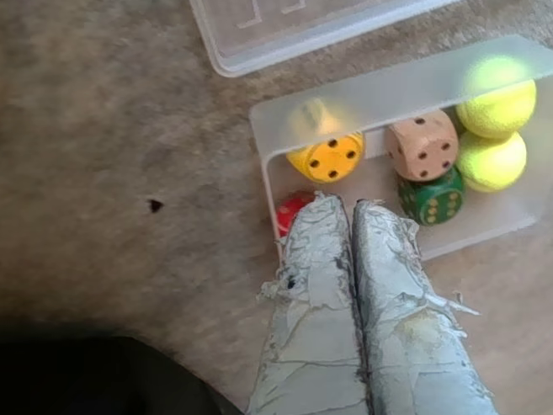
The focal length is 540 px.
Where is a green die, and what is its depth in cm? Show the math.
Location: (432, 200)
Endpoints: (401, 202), (464, 192)
Span in pixels = √((464 − 401)² + (202 − 192)²) = 64 px
Physical span ≈ 6.0 cm
Depth = focal length × physical span ÷ span in pixels = 540 × 6.0 ÷ 64 = 50.6 cm
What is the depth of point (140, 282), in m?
0.534
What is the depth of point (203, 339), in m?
0.629
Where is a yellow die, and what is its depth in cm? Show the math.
Location: (323, 160)
Endpoints: (298, 170), (363, 151)
Span in pixels = √((363 − 298)² + (170 − 151)²) = 68 px
Physical span ≈ 5.5 cm
Depth = focal length × physical span ÷ span in pixels = 540 × 5.5 ÷ 68 = 43.7 cm
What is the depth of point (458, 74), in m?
0.428
